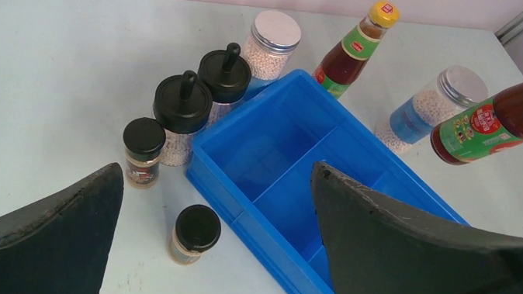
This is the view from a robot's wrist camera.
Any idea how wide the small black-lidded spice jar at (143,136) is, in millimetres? About 33 millimetres.
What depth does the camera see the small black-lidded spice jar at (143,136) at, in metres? Approximately 0.325 metres.
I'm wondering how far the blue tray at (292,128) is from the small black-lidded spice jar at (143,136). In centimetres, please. ~24.5 centimetres
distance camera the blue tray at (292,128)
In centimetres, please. Its depth is about 49.1 centimetres.
